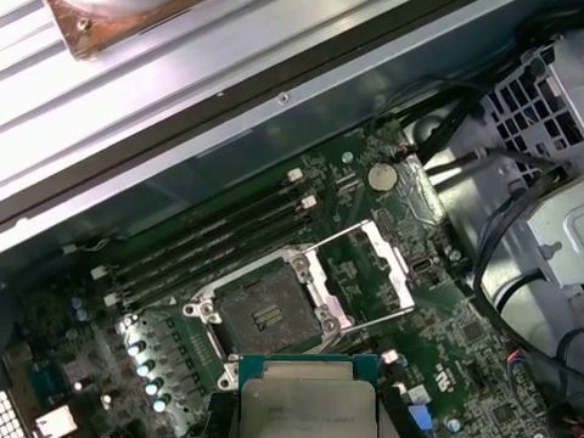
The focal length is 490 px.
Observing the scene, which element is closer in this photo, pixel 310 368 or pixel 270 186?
pixel 310 368

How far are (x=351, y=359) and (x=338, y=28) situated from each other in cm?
27.4

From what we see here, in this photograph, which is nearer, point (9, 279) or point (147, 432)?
point (9, 279)

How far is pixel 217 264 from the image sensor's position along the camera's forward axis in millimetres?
333

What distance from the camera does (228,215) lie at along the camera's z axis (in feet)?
1.100

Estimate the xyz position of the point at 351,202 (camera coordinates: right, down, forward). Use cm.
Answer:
(4.1, -1.1, 33.9)

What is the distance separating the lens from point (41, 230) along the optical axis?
18.8cm

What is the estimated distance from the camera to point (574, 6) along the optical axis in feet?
0.853

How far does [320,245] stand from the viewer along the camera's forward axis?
33.3 centimetres

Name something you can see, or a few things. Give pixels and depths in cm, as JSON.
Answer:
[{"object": "cpu cover", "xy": [398, 271], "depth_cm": 28.7}, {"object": "circuit board", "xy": [465, 346], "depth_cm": 33.2}]

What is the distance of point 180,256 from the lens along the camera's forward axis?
0.333 metres

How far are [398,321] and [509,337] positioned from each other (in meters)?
0.077

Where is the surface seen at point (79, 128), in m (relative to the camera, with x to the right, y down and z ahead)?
(-0.160, -0.068, 0.358)

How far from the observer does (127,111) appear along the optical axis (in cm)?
35.9

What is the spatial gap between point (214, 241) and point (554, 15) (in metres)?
0.245

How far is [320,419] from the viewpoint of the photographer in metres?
0.150

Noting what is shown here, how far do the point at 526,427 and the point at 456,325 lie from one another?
0.083 m

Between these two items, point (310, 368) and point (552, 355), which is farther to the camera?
point (552, 355)
